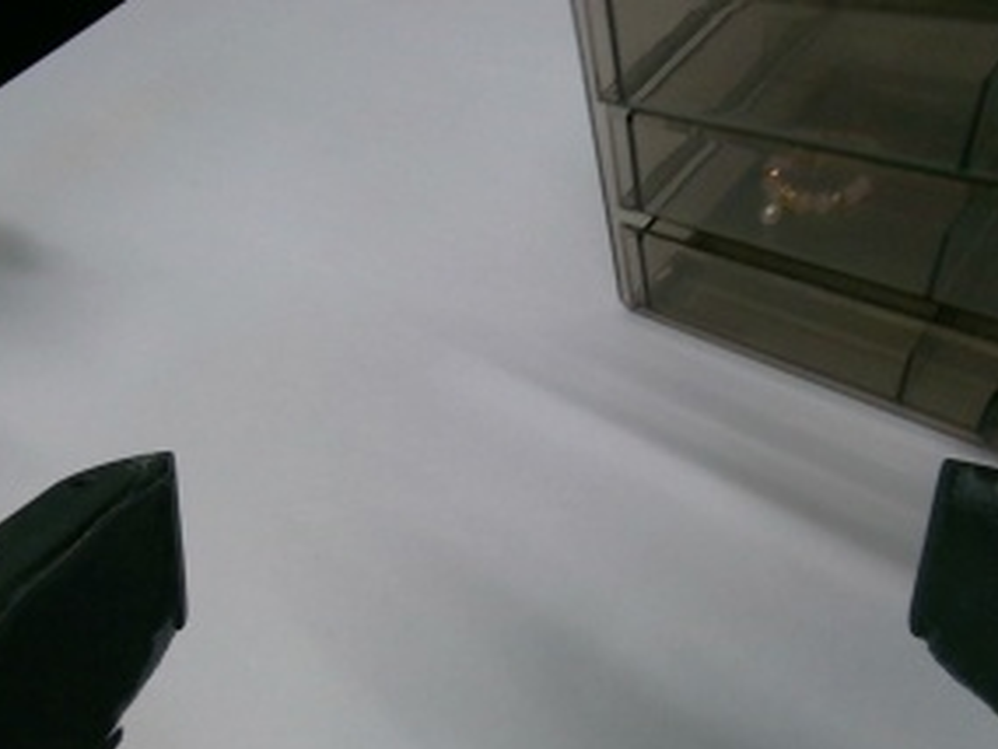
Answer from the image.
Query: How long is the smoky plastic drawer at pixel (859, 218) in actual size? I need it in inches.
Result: 2.7
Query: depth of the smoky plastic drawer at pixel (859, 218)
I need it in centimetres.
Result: 15.3
